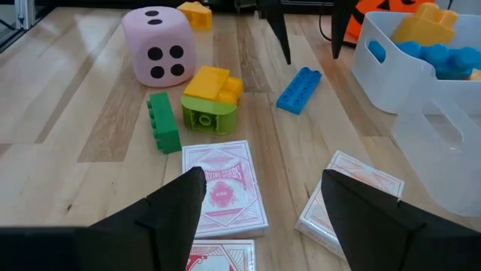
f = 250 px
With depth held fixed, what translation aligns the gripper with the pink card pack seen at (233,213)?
0.02 meters left and 0.07 meters down
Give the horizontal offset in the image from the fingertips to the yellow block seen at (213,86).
0.04 meters left
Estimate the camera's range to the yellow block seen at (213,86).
about 0.29 meters
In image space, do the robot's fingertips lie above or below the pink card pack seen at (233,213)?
above
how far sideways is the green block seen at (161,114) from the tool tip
0.09 meters left
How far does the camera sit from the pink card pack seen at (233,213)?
about 0.20 meters
